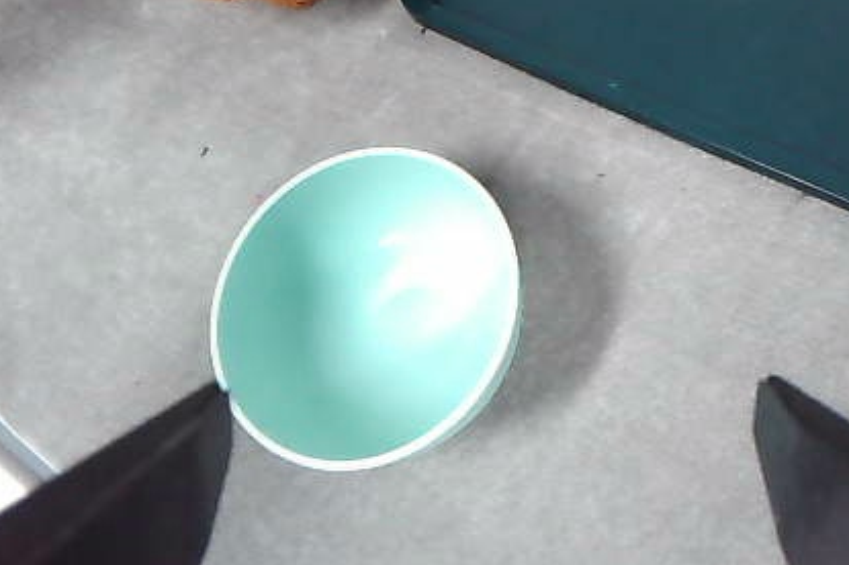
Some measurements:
gripper pushed 0.4m where it points... still short of the bowl at column 367, row 308?
A. No
B. Yes
A. No
Must the jaws be moved left so they line up with the bowl at column 367, row 308?
A. Yes
B. No
A. Yes
